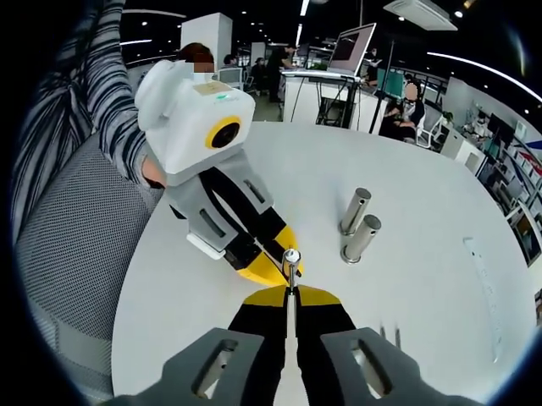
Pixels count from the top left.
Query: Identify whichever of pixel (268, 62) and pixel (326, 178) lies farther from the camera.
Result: pixel (268, 62)
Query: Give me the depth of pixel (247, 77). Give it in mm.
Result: 3556
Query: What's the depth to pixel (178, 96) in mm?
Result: 79
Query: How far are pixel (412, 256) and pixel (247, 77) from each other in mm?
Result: 4818
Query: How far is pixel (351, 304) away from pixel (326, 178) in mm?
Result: 218
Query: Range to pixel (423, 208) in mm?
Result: 281
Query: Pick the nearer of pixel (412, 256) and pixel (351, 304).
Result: pixel (351, 304)
